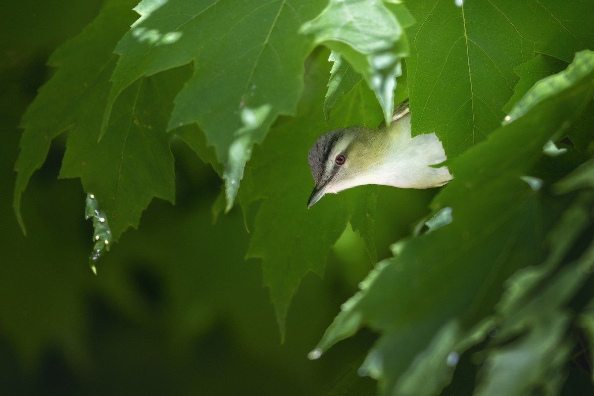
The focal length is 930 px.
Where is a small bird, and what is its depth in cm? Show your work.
Pixel: (376, 157)
Edges: (309, 163), (443, 151)
Size in the image = sqrt((443 - 309)^2 + (163 - 151)^2) = 135 px
True size ≈ 4.0 cm
Distance = focal length * true size / size in the image = 930 * 4.0 / 135 = 27.6 cm
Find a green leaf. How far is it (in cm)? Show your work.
Pixel: (282, 198)
Edges: (282, 335), (325, 55)
Size in the image = sqrt((325 - 282)^2 + (335 - 55)^2) = 283 px
True size ≈ 8.2 cm
Distance = focal length * true size / size in the image = 930 * 8.2 / 283 = 26.9 cm
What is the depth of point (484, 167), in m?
0.194
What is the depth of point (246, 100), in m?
0.208
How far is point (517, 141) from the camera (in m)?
0.195
